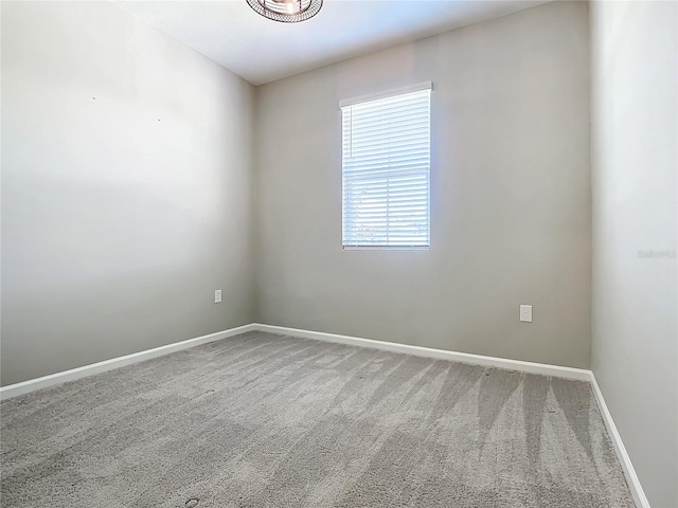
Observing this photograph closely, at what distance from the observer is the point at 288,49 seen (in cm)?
293

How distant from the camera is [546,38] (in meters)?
2.32

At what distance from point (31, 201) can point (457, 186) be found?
2833 millimetres

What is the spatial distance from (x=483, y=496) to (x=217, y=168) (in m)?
3.14

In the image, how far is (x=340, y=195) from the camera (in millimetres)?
3158

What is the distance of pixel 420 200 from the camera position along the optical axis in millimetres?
2771

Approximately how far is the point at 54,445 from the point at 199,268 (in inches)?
69.1

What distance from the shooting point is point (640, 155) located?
1189mm

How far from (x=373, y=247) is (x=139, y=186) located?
194 centimetres

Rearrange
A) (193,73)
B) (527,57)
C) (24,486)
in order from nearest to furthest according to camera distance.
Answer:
(24,486) → (527,57) → (193,73)

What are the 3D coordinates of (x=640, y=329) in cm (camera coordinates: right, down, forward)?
(103, 26, 115)

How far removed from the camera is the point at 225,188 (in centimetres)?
334

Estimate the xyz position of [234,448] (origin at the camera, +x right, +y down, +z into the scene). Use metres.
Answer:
(-0.45, 0.84, 1.47)

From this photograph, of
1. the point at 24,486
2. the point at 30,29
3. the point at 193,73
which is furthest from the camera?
the point at 193,73

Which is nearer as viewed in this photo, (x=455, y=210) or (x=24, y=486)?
(x=24, y=486)

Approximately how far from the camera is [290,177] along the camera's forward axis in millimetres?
3428

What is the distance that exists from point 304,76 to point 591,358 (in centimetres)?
333

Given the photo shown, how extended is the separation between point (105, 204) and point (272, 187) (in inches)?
60.5

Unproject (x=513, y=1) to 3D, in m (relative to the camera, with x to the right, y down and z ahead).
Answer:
(1.19, -1.73, 2.31)

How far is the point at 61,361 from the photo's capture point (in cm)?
219

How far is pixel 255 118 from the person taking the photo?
3637 mm

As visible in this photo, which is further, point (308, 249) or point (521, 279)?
point (308, 249)

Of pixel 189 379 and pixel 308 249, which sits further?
pixel 308 249
